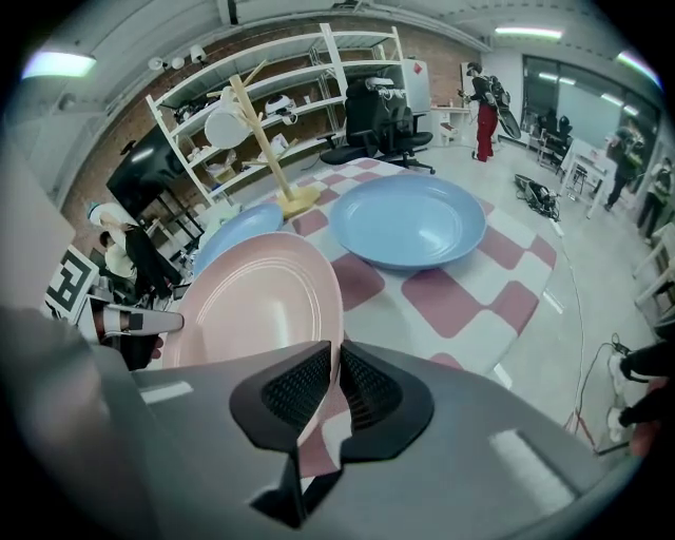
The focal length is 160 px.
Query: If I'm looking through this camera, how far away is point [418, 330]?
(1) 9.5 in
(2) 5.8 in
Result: (2)
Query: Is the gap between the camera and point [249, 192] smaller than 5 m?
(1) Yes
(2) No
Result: (1)
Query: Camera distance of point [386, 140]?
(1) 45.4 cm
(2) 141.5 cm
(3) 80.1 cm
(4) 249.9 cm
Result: (2)
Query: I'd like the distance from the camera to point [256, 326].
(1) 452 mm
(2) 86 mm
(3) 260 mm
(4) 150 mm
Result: (4)
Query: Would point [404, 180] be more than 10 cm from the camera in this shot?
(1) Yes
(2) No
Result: (1)
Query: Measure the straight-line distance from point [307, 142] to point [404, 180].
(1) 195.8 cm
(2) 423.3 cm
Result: (1)
